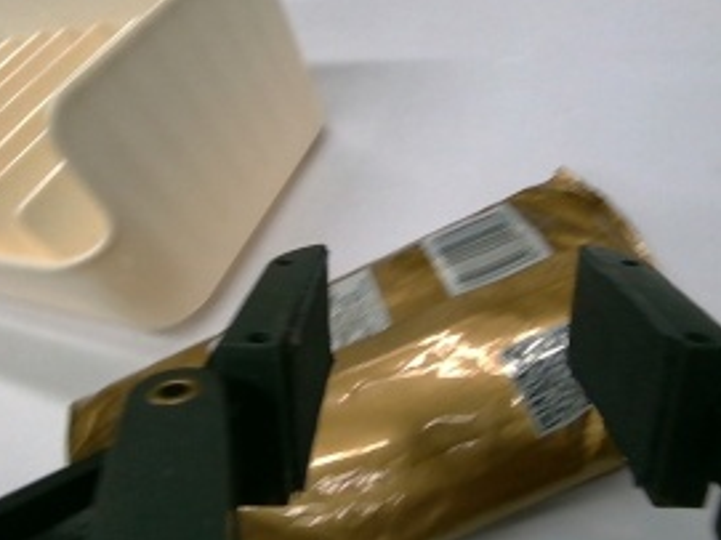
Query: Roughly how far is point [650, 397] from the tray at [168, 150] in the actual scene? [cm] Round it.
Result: Roughly 16 cm.
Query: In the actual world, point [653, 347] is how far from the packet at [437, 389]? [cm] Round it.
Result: Around 7 cm, point to point.
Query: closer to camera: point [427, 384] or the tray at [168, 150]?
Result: Going with point [427, 384].
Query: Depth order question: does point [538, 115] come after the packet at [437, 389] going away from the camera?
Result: Yes
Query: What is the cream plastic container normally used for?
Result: A container like that is normally used for holding or storing things.
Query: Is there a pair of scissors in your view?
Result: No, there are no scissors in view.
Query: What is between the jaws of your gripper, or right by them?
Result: A shiny gold packet lies between the open jaws, though I can't tell whether they are touching it.
